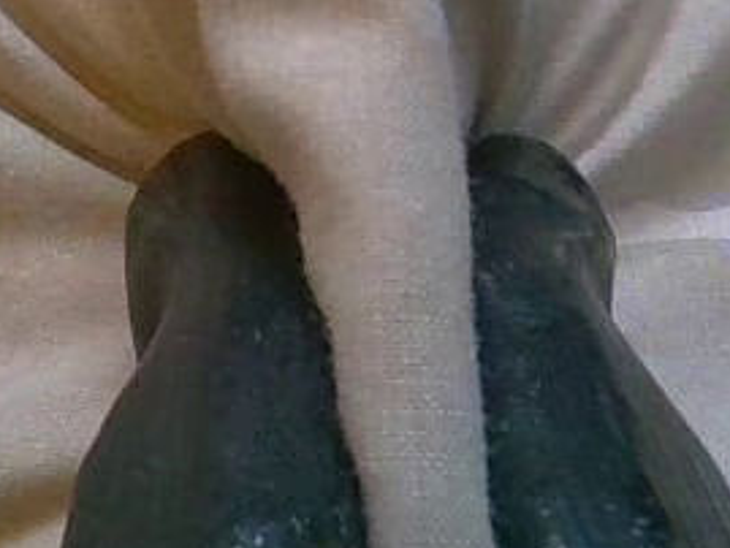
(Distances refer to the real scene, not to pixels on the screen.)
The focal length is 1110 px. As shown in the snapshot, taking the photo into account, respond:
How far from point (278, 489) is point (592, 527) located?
16 millimetres

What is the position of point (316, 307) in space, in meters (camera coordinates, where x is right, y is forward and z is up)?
(-0.003, 0.062, -0.002)

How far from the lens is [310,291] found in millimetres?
63

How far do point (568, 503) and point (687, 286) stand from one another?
0.049 m

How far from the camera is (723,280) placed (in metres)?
0.103

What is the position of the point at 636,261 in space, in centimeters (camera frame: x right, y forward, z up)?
(2.4, 10.1, 0.1)

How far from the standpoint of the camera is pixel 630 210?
0.101m

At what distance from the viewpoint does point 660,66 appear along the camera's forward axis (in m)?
0.098

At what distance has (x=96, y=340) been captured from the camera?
0.337ft

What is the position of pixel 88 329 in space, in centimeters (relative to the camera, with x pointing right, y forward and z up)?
(-2.6, 10.3, -0.5)

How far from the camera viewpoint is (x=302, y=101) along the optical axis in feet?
0.202

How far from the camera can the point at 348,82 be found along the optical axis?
0.200ft

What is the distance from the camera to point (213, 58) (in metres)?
0.069

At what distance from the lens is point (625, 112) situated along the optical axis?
0.097 metres
